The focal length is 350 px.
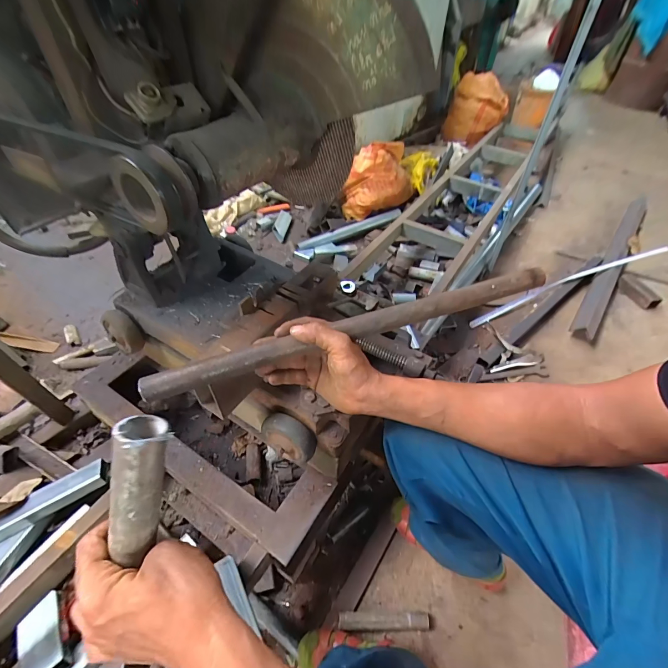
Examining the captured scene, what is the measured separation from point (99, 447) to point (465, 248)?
1.21 m

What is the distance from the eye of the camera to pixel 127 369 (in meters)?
0.78

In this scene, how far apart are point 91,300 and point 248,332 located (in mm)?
1010

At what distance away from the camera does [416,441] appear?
0.41m

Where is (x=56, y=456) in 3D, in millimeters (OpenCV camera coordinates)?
(-643, 285, 801)

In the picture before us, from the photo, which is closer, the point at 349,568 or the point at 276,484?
the point at 349,568

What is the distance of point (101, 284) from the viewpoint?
4.040 feet

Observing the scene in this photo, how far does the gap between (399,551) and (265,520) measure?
0.33 metres

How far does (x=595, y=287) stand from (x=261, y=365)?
146.1cm

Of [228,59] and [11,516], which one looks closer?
[228,59]

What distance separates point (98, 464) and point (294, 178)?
2.406 feet

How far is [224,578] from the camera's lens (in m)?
0.48

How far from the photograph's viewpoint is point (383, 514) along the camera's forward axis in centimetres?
77.4

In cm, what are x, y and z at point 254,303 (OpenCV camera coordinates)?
(-12.5, -4.8, 54.8)

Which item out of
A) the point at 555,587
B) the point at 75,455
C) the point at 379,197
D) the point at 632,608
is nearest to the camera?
the point at 632,608

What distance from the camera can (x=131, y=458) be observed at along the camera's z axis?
22.9cm

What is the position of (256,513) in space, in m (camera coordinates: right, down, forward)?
(-0.133, 0.306, 0.588)

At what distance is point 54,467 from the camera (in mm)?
786

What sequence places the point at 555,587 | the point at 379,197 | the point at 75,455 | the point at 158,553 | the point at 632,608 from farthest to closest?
the point at 379,197
the point at 75,455
the point at 555,587
the point at 632,608
the point at 158,553

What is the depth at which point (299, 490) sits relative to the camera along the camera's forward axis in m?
0.62

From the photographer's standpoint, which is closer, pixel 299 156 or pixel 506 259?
pixel 299 156

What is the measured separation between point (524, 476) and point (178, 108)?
56.8 cm

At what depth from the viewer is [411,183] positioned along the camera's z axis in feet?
5.42
